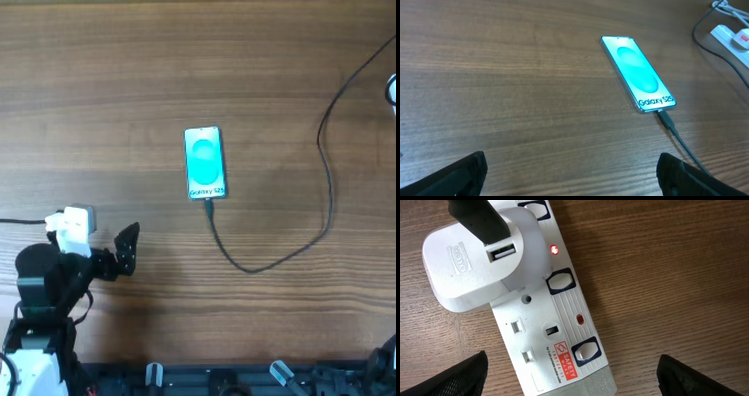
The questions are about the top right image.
1. Work out how far the gripper fingertips are from the connector @ x=664, y=115.
(A) 18.3 centimeters
(B) 39.4 centimeters
(C) 84.8 centimeters
(D) 8.5 centimeters
(A)
